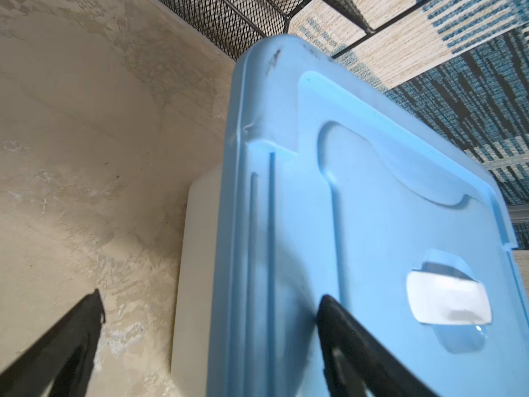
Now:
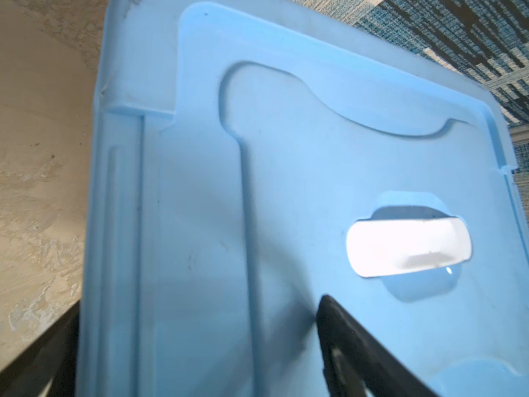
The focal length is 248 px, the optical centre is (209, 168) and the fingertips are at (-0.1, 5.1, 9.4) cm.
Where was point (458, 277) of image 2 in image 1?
[485, 338]
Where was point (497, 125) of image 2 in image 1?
[500, 206]
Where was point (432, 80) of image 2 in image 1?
[454, 160]
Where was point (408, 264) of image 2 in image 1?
[450, 316]
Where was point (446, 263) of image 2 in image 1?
[478, 322]
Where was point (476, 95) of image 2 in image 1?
[484, 178]
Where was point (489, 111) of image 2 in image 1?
[493, 193]
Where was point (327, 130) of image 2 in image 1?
[388, 189]
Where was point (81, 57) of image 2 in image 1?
[150, 91]
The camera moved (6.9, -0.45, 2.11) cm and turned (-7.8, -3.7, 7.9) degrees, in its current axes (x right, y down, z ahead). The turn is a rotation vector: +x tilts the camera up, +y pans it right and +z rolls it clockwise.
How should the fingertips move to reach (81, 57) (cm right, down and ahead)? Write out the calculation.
Match in image 1: (150, 91)
Lens distortion: small
Without the rotation = (150, 91) rotated by (7.8, 3.7, -7.9) degrees = (151, 62)
Disparity in x = 151 - 81 = 70 px
Pixels from centre = 151 - 209 = -58 px
Depth = (focal length * move right - pixels from centre * move ahead) / disparity = (248 * 6.9 - (-58) * 2.11) / 70 = (1711.2 - (-122.38)) / 70 = 1833.58 / 70 = 26.2 cm
Right of the camera ~ -13.5 cm
Down from the camera ~ -10.9 cm
Offset = (right, down, depth) - fingertips = (-13.5, -10.9, 26.2) - (-0.1, 5.1, 9.4) = (-13.4, -16.0, 16.8) cm
Between the fingers? no
